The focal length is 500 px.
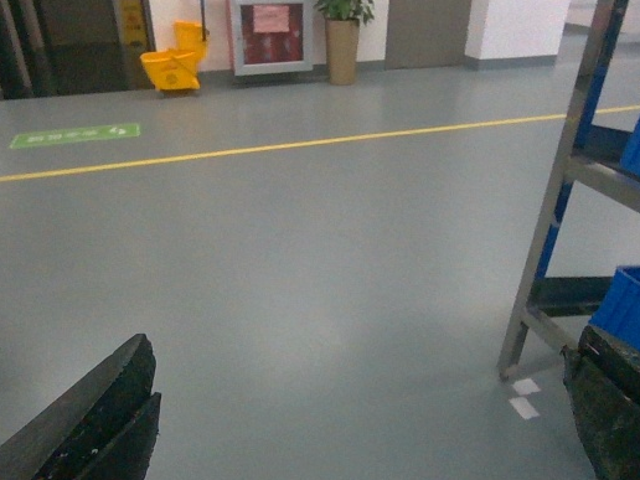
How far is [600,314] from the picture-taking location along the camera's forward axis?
117.9 centimetres

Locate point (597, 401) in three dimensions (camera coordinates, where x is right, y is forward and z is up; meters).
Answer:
(0.052, 0.093, -0.030)

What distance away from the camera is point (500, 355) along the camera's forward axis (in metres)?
1.398

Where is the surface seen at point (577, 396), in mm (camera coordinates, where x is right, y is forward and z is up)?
(51, 99, -31)

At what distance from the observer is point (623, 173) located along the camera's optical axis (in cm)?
102.5

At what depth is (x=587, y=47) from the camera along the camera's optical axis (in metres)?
0.968

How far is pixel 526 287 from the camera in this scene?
1244 millimetres

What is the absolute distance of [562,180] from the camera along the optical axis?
1078 mm

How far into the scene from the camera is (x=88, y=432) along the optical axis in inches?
2.91

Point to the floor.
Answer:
[284, 254]

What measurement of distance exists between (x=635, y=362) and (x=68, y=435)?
0.089 m

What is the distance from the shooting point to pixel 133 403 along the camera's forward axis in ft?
0.288

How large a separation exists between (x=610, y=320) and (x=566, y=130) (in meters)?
0.459
